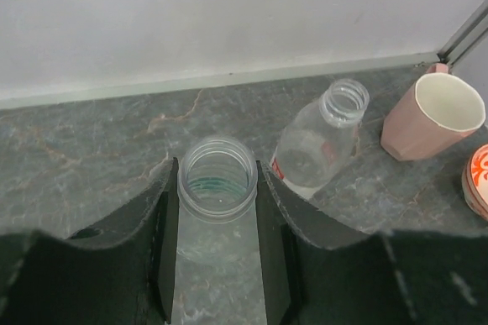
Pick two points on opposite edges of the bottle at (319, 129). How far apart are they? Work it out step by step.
Real size ≈ 5.7 cm
Opposite edges: (300, 112), (348, 157)
Size in pixels = √((348 − 300)² + (157 − 112)²) = 66 px
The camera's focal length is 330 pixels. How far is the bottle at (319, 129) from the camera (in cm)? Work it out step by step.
Distance = focal length × real size ÷ size in pixels = 330 × 5.7 ÷ 66 = 28.5 cm
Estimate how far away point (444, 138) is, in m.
0.373
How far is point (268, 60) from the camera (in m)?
0.532
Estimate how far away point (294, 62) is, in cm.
54.2
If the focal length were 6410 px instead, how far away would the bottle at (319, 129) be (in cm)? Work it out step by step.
Distance = focal length × real size ÷ size in pixels = 6410 × 5.7 ÷ 66 = 553.6 cm
